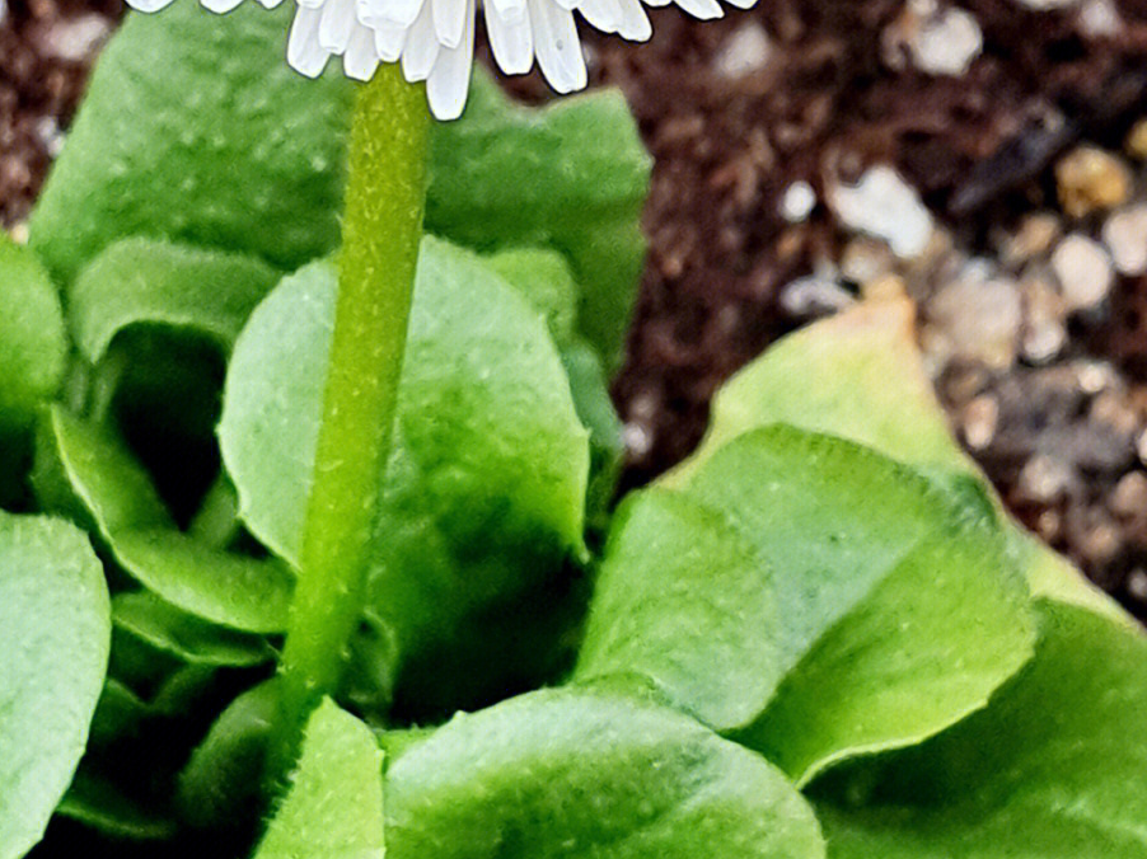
<question>Depth estimate for the green stem, please. (Unit: centimeters) Roughly is fine. Spell it out.</question>
<answer>Fourteen centimetres</answer>
